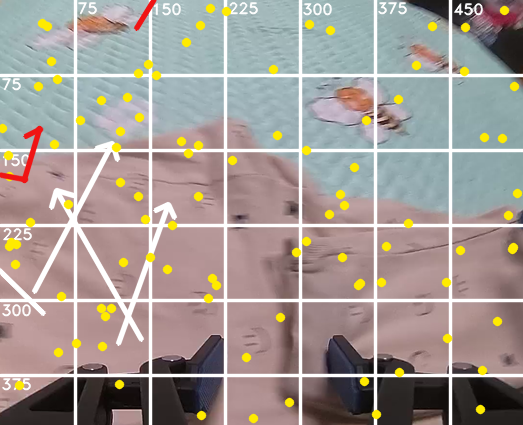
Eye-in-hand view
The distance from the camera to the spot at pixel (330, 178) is 10.8 in.
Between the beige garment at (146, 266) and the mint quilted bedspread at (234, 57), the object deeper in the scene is the mint quilted bedspread.
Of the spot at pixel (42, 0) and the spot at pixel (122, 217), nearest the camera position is the spot at pixel (122, 217).
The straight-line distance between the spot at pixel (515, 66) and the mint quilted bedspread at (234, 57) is 49.6 in.
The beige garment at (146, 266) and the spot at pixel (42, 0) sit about 25.7 in from each other.
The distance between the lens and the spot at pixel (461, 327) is 7.3 in.
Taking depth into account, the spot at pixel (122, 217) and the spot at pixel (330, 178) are 6.1 in apart.
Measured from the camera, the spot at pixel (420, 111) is 15.4 in away.
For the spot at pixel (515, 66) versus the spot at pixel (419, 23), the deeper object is the spot at pixel (515, 66).
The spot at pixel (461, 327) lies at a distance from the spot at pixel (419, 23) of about 30.8 in.
